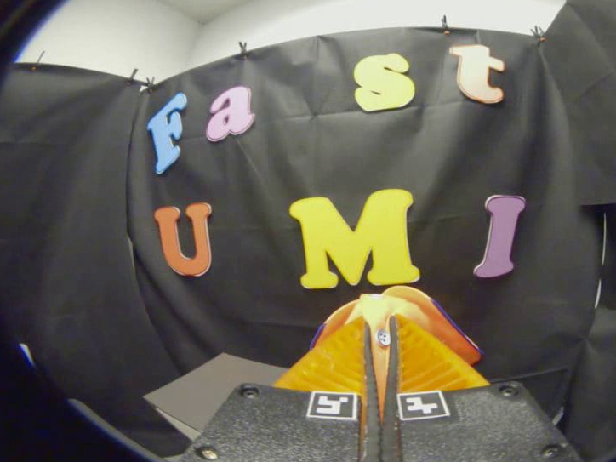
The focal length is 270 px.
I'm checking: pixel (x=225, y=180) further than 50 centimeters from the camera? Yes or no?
yes

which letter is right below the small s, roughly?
the big m is below the s.

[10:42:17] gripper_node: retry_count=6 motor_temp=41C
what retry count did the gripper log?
6 retries

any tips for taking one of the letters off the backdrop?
grip it by an edge and peel it away slowly so you don't bend it or pull the cloth down.

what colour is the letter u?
the u is orange.

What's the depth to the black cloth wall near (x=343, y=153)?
approximately 78.3 centimeters

